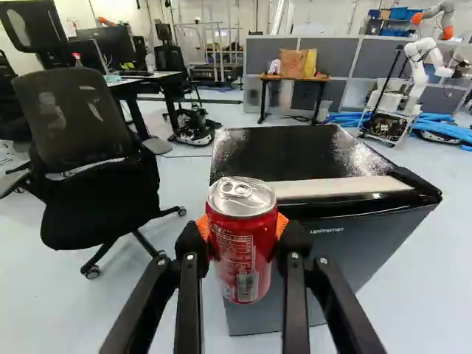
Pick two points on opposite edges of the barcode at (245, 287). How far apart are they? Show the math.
Actual size ≈ 1.8 cm
Edges: (237, 287), (257, 287)
Size in pixels = 257 − 237 = 20 px
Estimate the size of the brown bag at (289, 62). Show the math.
Actual size ≈ 29.0 cm
Edges: (281, 62), (304, 63)
Size in pixels = √((304 − 281)² + (63 − 62)²) = 23 px
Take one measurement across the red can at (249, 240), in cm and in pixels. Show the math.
Actual size ≈ 5.0 cm
Edges: (210, 240), (275, 240)
Size in pixels = 275 − 210 = 65 px
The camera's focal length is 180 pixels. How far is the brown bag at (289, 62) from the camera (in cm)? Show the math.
Distance from the camera = focal length × actual size / size in pixels = 180 × 29.0 / 23 = 227.0 cm
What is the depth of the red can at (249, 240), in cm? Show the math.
Distance from the camera = focal length × actual size / size in pixels = 180 × 5.0 / 65 = 13.8 cm
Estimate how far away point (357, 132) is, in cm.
271.4
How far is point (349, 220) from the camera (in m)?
0.345
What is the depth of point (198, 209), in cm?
139.1
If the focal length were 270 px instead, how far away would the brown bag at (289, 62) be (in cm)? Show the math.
Distance from the camera = focal length × actual size / size in pixels = 270 × 29.0 / 23 = 340.4 cm
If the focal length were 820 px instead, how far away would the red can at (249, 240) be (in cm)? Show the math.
Distance from the camera = focal length × actual size / size in pixels = 820 × 5.0 / 65 = 63.1 cm
